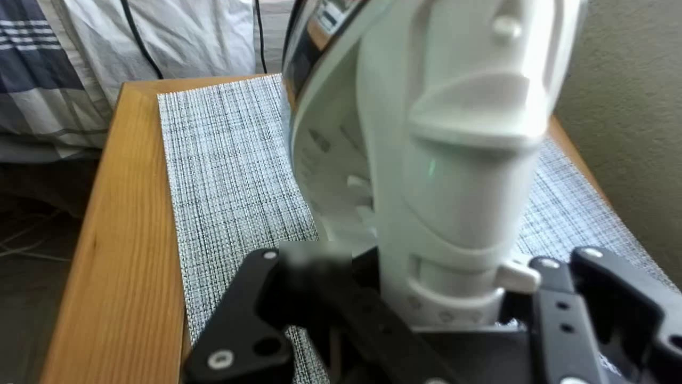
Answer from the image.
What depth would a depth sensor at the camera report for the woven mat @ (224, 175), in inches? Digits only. 12.2
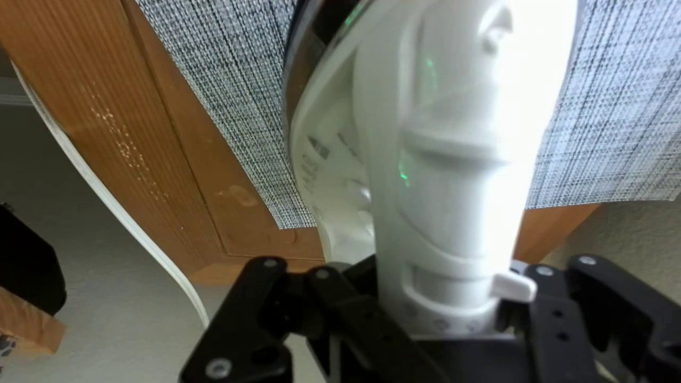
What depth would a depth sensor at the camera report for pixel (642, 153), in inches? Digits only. 10.9
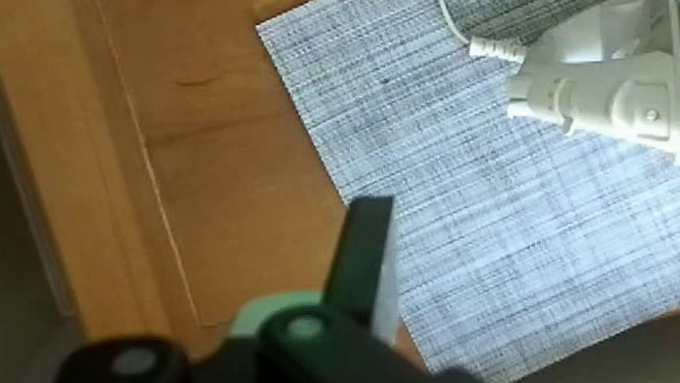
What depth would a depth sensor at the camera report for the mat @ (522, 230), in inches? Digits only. 28.3
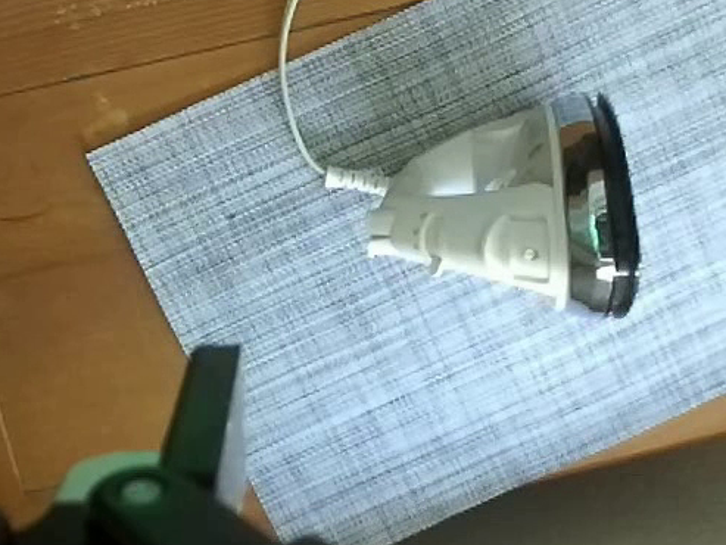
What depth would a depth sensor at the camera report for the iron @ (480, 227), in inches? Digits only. 20.0
